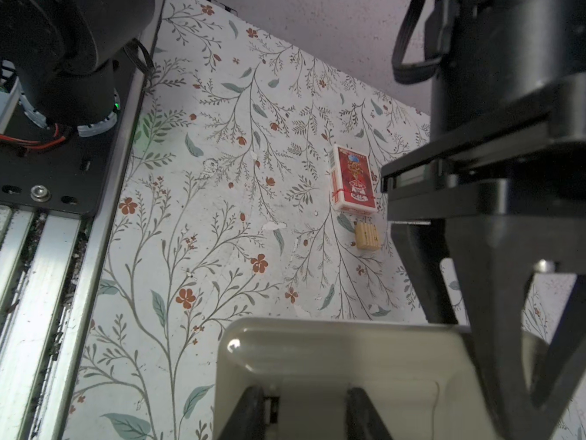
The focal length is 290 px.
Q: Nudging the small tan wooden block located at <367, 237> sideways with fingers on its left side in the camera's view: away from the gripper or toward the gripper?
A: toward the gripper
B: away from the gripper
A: B
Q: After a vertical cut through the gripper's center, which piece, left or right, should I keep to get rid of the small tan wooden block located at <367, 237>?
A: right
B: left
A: B
